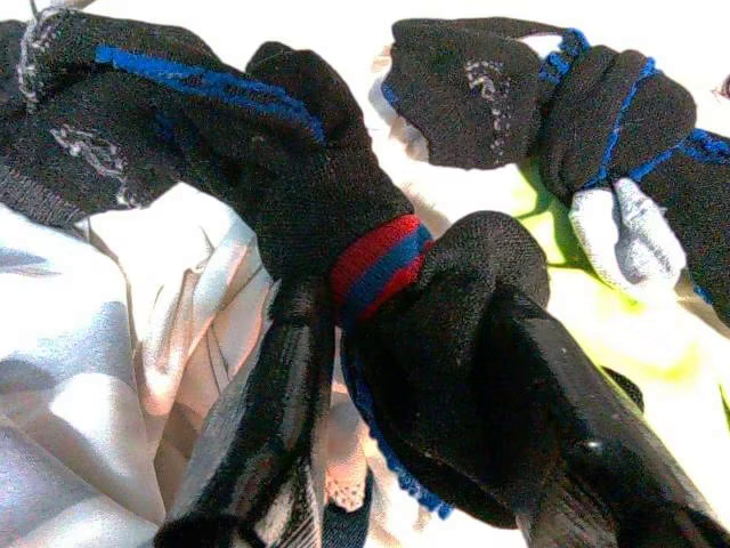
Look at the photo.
point x=119, y=232 z-depth: 14 centimetres
point x=189, y=211 depth (from camera): 14 centimetres
range to point x=149, y=300: 13 centimetres
point x=416, y=349 depth: 9 centimetres
straight-line distance point x=119, y=232 to point x=149, y=300: 2 centimetres
